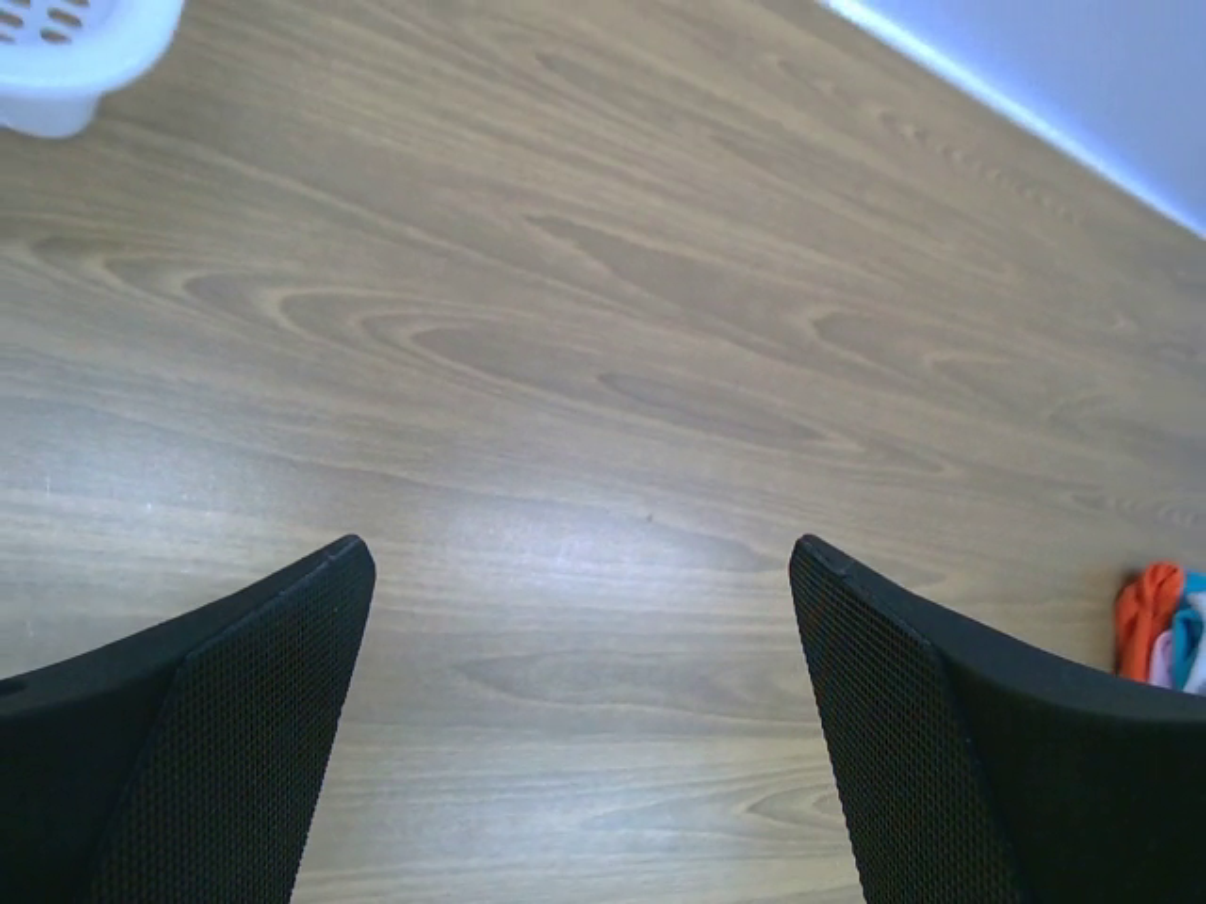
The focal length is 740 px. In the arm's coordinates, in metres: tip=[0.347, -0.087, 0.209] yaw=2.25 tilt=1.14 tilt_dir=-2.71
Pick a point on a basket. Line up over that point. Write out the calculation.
Basket: at (68, 51)
Going straight down, the gripper lands at: (380, 582)
Gap right in the image ≈ -0.112 m
Gap up in the image ≈ 0.134 m
Image right, in the arm's axes = (cos(yaw), sin(yaw)) = (cos(2.25), sin(2.25)) = (-0.628, 0.778)
Image up, in the arm's axes = (-sin(yaw), cos(yaw)) = (-0.778, -0.628)
Move = gap right × image right + gap up × image up = -0.112 × (-0.628, 0.778) + 0.134 × (-0.778, -0.628) = (-0.034, -0.171) m
Target = tip + move = (0.347, -0.087) + (-0.034, -0.171) = (0.313, -0.258) m
Distance to move = √((-0.034)² + (-0.171)²) = 0.174 m
Lined up before the move (within 0.02 m)? 0.174 ≥ 0.02, so no
